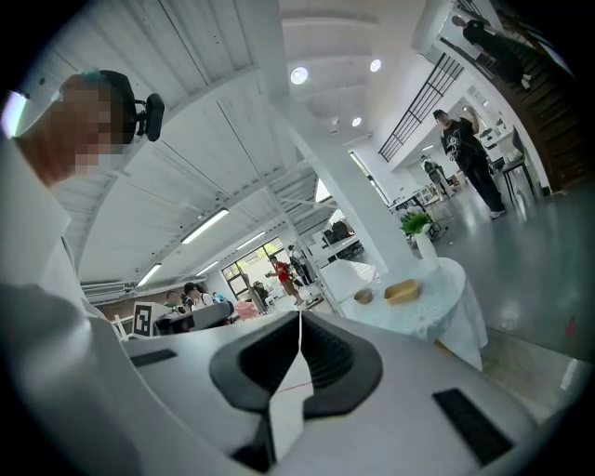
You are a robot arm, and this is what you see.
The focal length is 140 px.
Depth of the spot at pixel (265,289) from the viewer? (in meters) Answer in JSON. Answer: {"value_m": 4.366}
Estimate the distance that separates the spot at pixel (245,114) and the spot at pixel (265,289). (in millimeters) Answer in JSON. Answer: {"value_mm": 4406}
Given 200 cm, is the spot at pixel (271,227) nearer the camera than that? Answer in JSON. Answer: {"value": false}
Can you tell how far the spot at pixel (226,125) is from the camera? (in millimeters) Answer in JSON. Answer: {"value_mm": 1276}
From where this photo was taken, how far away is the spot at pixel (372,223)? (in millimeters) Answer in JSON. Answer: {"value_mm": 895}
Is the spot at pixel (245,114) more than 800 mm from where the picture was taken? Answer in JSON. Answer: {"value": true}
